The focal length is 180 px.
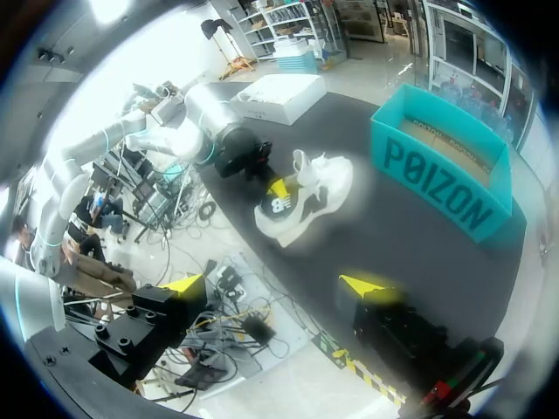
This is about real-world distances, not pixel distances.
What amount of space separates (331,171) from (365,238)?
177 millimetres

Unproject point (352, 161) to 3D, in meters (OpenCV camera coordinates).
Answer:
(0.229, -0.144, 0.489)

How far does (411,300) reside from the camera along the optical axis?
0.901 feet

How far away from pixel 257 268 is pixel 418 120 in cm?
119.3

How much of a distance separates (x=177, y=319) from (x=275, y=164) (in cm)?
55.9

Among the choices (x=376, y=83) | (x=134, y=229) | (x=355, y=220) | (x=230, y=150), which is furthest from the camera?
(x=134, y=229)

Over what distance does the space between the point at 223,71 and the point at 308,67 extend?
295.0 cm

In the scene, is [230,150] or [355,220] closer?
[230,150]

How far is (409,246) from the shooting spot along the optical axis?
0.331 m

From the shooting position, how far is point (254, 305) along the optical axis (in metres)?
1.021

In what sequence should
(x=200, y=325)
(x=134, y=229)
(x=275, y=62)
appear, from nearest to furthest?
(x=200, y=325) < (x=134, y=229) < (x=275, y=62)

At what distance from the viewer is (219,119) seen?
0.367m

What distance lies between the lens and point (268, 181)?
0.398 m

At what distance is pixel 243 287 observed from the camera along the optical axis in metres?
1.097

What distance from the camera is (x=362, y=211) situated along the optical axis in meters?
0.414

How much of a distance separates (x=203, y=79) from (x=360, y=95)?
12.614 ft

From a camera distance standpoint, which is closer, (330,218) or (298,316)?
(330,218)

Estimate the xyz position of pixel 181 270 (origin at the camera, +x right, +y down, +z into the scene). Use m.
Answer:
(-0.860, 0.547, 1.505)

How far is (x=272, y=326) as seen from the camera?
36.79 inches

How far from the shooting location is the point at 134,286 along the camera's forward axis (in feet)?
5.136

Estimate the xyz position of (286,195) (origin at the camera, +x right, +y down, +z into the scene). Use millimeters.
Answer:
(28, -33, 393)

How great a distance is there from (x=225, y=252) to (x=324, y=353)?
104.8cm

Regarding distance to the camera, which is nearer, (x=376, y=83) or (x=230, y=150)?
(x=230, y=150)
